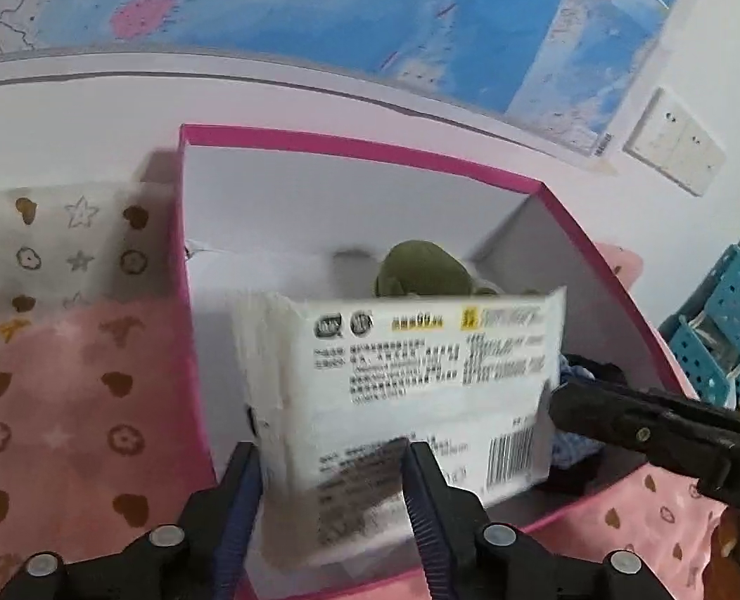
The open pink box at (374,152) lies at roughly 28 centimetres from the camera.
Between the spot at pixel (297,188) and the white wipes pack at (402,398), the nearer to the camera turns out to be the white wipes pack at (402,398).
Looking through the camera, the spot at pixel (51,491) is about 16 centimetres away.
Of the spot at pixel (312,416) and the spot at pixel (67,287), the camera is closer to the spot at pixel (312,416).
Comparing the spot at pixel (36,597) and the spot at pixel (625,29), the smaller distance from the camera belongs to the spot at pixel (36,597).
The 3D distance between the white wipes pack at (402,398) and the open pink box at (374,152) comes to 20 centimetres.
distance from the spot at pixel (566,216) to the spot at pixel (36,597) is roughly 38 centimetres
